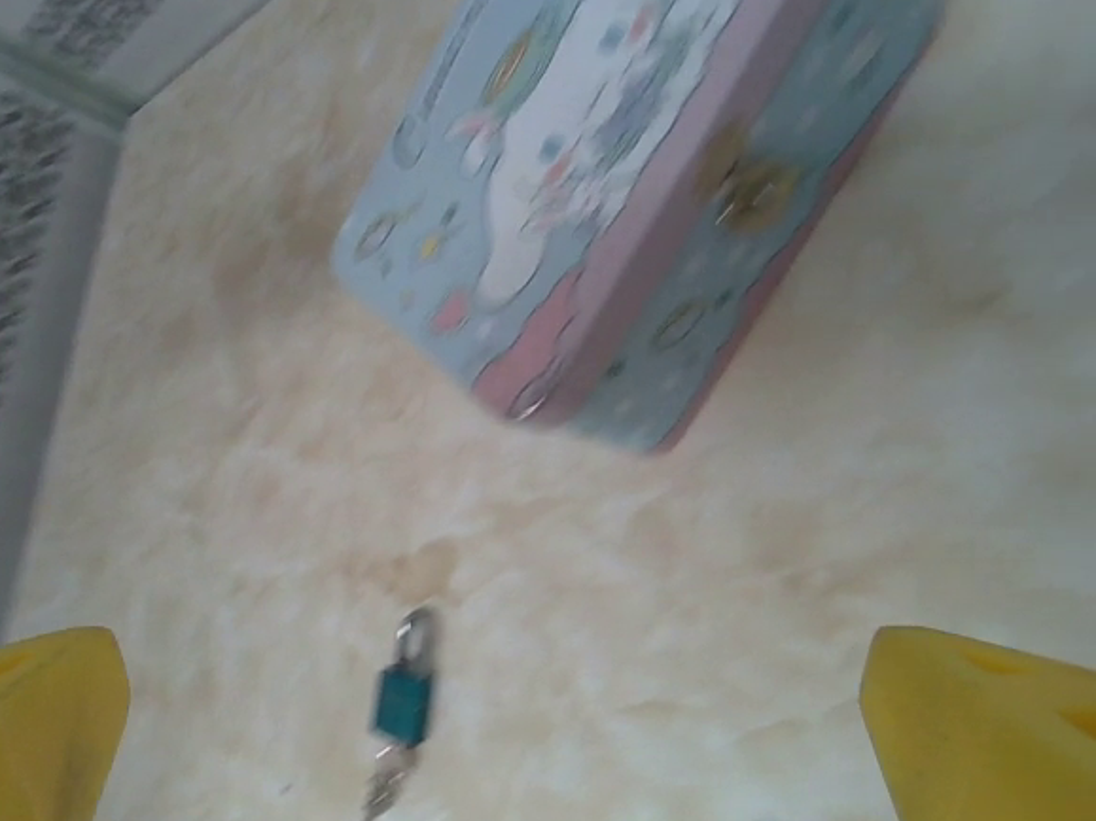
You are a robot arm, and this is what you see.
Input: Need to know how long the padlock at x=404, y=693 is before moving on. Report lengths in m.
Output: About 0.050 m
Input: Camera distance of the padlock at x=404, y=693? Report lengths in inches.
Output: About 11.5 in
